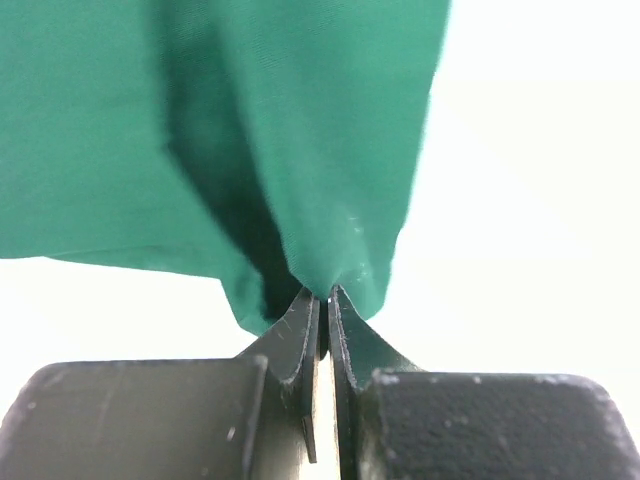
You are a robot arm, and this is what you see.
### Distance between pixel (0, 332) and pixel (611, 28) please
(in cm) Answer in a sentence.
It's about 41.4 cm.

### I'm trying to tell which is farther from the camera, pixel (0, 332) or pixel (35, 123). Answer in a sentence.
Pixel (0, 332) is the more distant one.

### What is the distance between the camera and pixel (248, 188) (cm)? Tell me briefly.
Looks like 21.2 cm.

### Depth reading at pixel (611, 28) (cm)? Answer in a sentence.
It's roughly 21.8 cm from the lens.

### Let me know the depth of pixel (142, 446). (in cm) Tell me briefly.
3.0 cm or so.

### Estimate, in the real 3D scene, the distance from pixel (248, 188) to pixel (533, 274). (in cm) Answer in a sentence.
I get 20.3 cm.

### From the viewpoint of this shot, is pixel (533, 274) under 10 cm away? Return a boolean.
False

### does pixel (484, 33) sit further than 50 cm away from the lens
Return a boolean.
False

